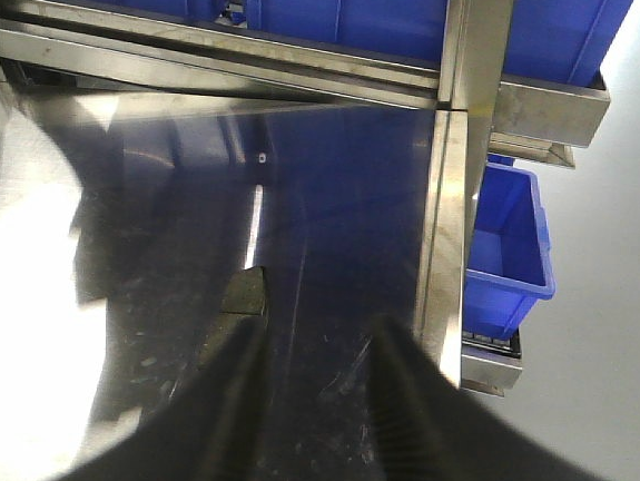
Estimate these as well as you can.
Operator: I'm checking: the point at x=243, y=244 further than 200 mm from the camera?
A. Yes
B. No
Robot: A. Yes
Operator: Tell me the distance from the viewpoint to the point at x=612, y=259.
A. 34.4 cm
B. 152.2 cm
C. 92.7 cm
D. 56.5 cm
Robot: B. 152.2 cm
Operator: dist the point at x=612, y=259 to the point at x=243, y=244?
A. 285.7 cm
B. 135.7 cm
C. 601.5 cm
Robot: B. 135.7 cm
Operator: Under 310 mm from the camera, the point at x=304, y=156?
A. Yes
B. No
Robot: B. No
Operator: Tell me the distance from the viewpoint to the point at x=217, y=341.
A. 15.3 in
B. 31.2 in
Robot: A. 15.3 in
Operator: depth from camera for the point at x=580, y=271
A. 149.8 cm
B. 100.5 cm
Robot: A. 149.8 cm
